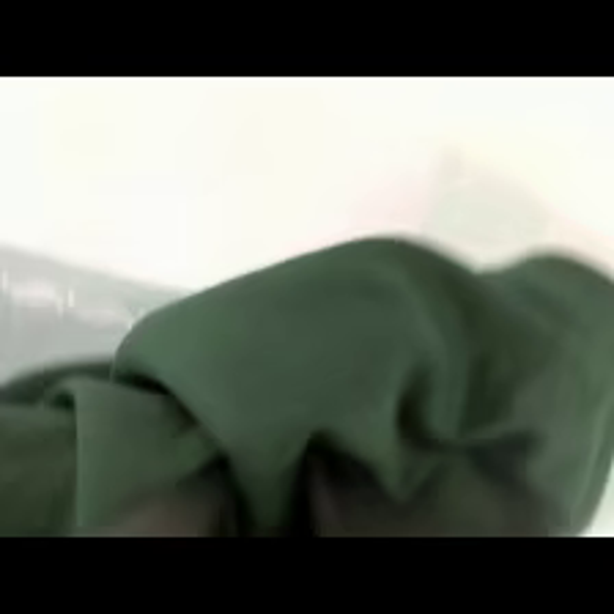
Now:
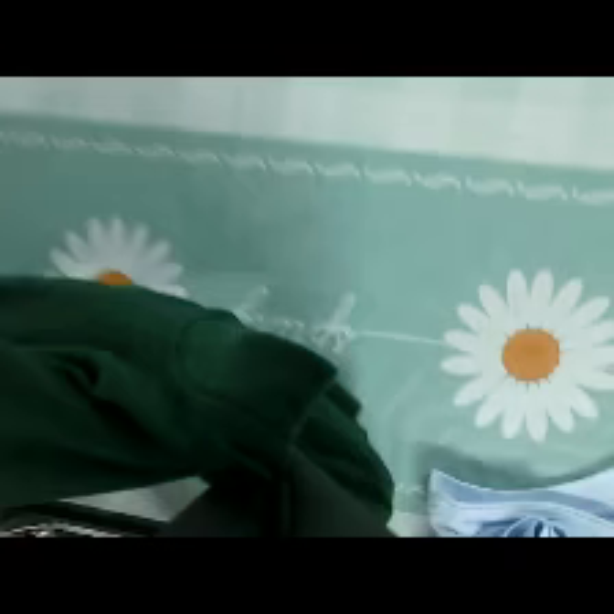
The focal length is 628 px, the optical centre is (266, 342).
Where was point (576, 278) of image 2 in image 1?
out of view
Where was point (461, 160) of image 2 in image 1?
out of view
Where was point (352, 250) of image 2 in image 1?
out of view
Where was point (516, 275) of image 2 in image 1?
out of view
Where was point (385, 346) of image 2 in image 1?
out of view
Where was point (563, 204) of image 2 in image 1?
out of view
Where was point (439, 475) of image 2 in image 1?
out of view
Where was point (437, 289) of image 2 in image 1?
out of view
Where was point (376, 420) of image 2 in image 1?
out of view
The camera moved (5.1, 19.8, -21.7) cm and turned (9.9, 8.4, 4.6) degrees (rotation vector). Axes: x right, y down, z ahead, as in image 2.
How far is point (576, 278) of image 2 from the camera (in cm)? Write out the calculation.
Match in image 1: out of view, so can't triangulate
Depth by eye ≈ 42.8 cm
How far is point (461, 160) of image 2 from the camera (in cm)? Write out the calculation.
Match in image 1: out of view, so can't triangulate
Depth by eye ≈ 43.6 cm
